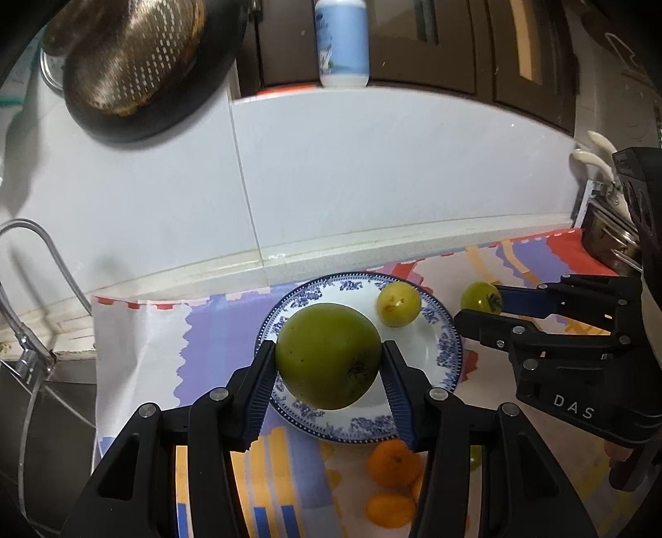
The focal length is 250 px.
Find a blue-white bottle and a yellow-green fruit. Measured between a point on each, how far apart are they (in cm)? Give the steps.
Blue-white bottle: pixel (339, 70), depth ≈ 20.6 cm
Yellow-green fruit: pixel (327, 348), depth ≈ 9.3 cm
Offset across the image ≈ 25.6 cm
Depth offset = 20.6 - 9.3 = 11.3 cm
Total distance = √(offset across the image² + depth offset²) = √(25.6² + 11.3²) = 28.0 cm
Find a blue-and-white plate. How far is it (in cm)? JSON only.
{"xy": [430, 344], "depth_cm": 24.8}
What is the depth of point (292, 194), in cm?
28.1
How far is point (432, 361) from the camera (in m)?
0.23
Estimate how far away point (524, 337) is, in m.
0.09
